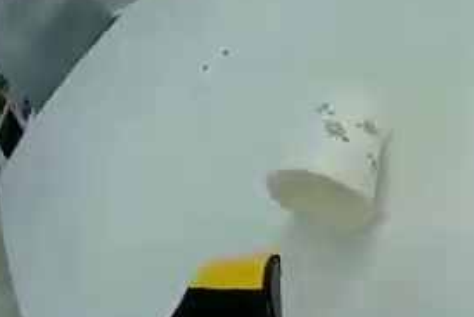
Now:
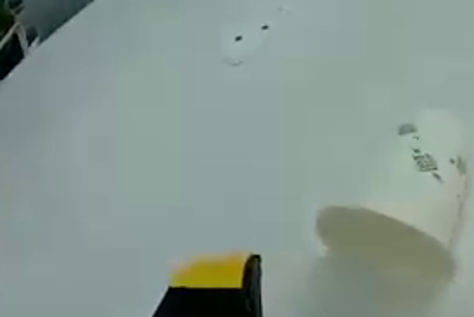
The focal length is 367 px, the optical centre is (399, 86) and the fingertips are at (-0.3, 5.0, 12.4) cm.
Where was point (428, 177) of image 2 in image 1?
[337, 140]
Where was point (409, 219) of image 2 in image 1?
[325, 172]
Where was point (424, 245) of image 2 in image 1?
[342, 191]
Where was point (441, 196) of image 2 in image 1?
[351, 153]
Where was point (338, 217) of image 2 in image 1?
[279, 180]
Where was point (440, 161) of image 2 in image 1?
[347, 126]
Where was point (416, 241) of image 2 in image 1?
[334, 189]
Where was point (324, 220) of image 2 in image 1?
[272, 184]
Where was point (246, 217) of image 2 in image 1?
[236, 218]
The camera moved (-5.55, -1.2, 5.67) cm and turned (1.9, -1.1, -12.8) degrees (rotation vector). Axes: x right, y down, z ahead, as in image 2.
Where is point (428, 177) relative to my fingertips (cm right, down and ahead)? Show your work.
Match in image 1: (337, 140)
Lens distortion: small
Without the rotation = (337, 140) rotated by (-1.9, 1.1, 12.8) degrees = (332, 138)
Shift in x = 332 - 428 = -96 px
Pixels from centre = 332 - 399 = -67 px
Depth = (focal length * move right - pixels from centre * move ahead) / shift = (367 * (-5.55) - (-67) * 5.67) / (-96) = (-2036.85 - (-379.89)) / (-96) = -1656.96 / (-96) = 17.3 cm
Right of the camera = (x - centre x) * depth / focal length = (428 - 399) * 17.3 / 367 = 1.4 cm
Down from the camera = (y - centre y) * depth / focal length = (177 - 86) * 17.3 / 367 = 4.3 cm
From the fingertips = (right, down, depth) - fingertips = (1.4, 4.3, 17.3) - (-0.3, 5.0, 12.4) = (1.7, -0.7, 4.9) cm
Would the fingertips close on that exact spot? no
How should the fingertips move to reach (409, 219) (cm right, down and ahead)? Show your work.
Match in image 1: (325, 172)
Lens distortion: small
Without the rotation = (325, 172) rotated by (-1.9, 1.1, 12.8) degrees = (313, 167)
Shift in x = 313 - 409 = -96 px
Pixels from centre = 313 - 399 = -86 px
Depth = (focal length * move right - pixels from centre * move ahead) / shift = (367 * (-5.55) - (-86) * 5.67) / (-96) = (-2036.85 - (-487.62)) / (-96) = -1549.23 / (-96) = 16.1 cm
Right of the camera: about 0.5 cm
Down from the camera: about 6.1 cm
From the fingertips = (right, down, depth) - fingertips = (0.5, 6.1, 16.1) - (-0.3, 5.0, 12.4) = (0.8, 1.1, 3.7) cm
Would the fingertips close on that exact spot? no
